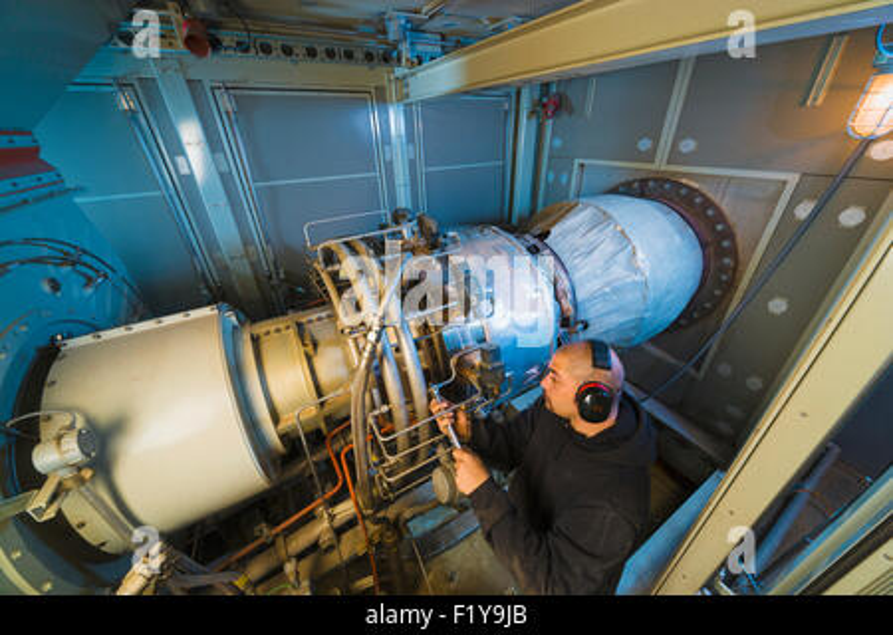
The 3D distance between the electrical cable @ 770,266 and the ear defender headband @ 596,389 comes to 1.14 metres.
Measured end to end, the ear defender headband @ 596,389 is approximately 0.23 metres.
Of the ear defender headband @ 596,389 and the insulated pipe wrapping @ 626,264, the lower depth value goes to the ear defender headband.
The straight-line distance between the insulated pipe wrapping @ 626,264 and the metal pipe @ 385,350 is 1.03 metres.
